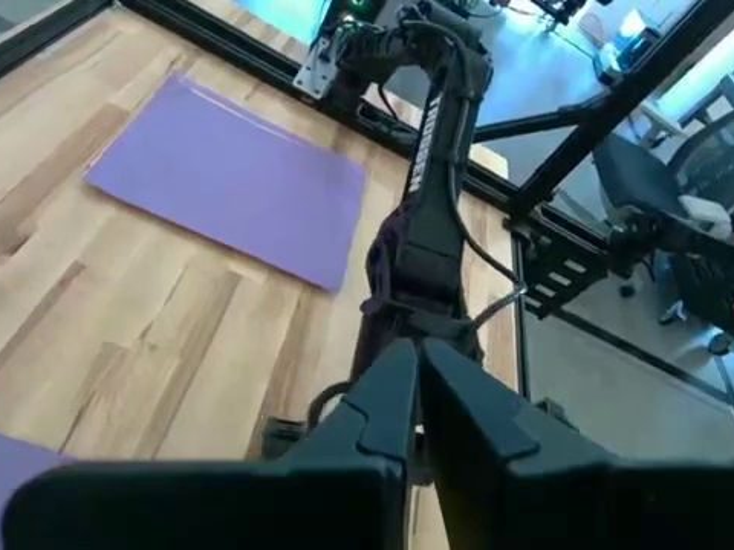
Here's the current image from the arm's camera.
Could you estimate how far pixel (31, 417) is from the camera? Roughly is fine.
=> The range from the camera to pixel (31, 417) is 40 cm.
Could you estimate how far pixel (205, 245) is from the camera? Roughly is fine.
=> The range from the camera to pixel (205, 245) is 57 cm.
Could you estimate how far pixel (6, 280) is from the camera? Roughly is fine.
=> The range from the camera to pixel (6, 280) is 45 cm.
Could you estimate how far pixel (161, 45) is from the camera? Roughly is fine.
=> The range from the camera to pixel (161, 45) is 75 cm.
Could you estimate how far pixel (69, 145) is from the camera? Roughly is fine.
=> The range from the camera to pixel (69, 145) is 57 cm.
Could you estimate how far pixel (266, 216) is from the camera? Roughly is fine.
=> The range from the camera to pixel (266, 216) is 64 cm.
